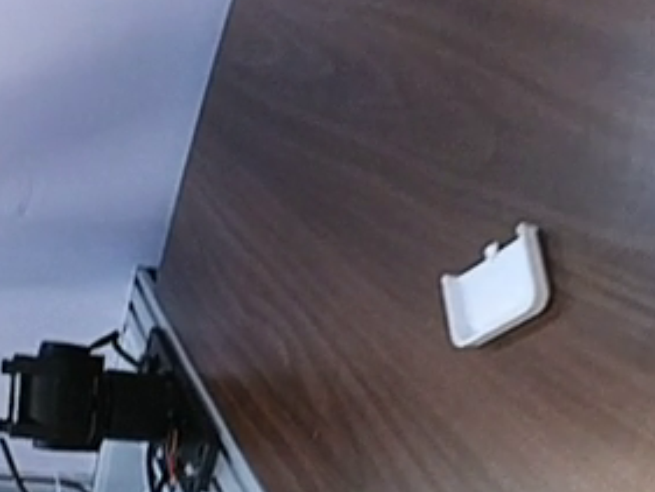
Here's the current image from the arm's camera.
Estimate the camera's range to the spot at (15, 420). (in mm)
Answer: Depth: 578 mm.
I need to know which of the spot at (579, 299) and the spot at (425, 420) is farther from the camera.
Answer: Farther: the spot at (425, 420)
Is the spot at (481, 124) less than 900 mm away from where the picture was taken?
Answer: yes
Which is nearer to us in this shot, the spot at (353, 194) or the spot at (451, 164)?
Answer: The spot at (451, 164) is nearer.
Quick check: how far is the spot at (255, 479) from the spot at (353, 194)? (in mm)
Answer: My estimate is 214 mm.
